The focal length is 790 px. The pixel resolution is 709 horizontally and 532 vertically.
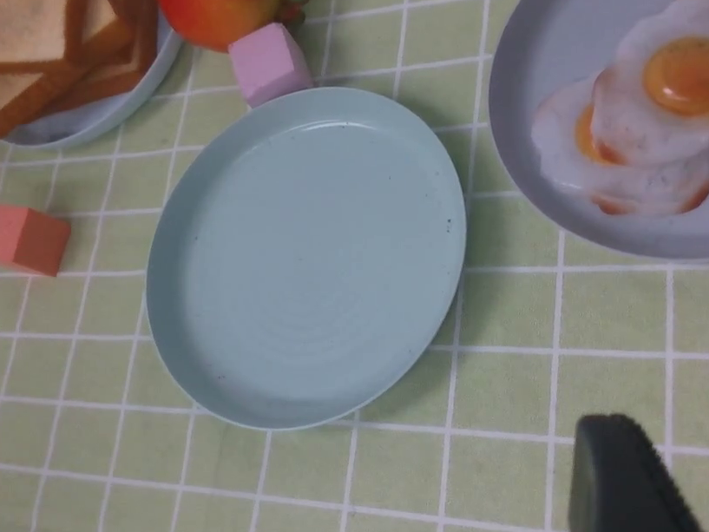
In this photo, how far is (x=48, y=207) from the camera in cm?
53.1

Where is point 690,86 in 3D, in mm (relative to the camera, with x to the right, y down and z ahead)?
(147, -79, 345)

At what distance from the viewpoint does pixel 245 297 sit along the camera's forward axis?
0.43m

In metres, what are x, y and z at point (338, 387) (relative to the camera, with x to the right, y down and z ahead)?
(-0.008, 0.061, 0.394)

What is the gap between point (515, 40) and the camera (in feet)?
1.32

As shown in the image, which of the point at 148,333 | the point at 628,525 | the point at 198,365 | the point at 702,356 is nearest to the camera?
the point at 628,525

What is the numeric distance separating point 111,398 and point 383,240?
0.608ft

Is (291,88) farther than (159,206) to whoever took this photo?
No

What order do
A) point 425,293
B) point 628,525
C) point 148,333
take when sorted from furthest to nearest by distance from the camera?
point 148,333 → point 425,293 → point 628,525

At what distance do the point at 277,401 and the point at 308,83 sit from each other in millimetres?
180

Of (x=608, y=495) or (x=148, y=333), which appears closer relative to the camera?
(x=608, y=495)

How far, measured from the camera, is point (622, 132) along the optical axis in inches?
13.78

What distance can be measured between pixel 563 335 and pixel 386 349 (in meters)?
0.09

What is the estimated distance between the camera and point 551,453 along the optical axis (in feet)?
1.12

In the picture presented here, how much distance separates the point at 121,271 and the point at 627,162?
0.989ft

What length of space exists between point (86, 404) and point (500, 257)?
25.6 cm

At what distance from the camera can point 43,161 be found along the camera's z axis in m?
0.55

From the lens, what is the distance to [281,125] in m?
0.45

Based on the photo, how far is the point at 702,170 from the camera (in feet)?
1.14

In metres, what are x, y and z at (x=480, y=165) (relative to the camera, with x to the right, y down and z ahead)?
(0.065, -0.052, 0.403)

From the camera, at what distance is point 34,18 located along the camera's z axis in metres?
0.47

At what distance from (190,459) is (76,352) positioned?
112 millimetres
